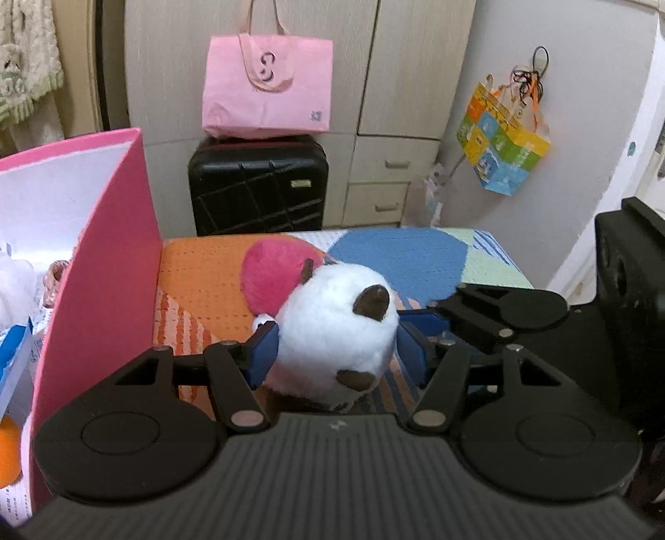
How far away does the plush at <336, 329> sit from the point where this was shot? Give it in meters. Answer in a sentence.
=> The camera is separated from the plush at <336, 329> by 0.137 m.
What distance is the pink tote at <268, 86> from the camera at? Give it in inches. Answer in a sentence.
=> The range from the camera to the pink tote at <268, 86> is 25.7 in.
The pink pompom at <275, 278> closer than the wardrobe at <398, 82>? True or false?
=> True
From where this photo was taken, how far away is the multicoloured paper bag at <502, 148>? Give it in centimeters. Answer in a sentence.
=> The distance from the camera to the multicoloured paper bag at <502, 148> is 64.1 cm.
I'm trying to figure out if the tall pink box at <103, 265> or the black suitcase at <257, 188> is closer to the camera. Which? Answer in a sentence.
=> In the depth comparison of the tall pink box at <103, 265> and the black suitcase at <257, 188>, the closer one is the tall pink box.
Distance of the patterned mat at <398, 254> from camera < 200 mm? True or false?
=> False
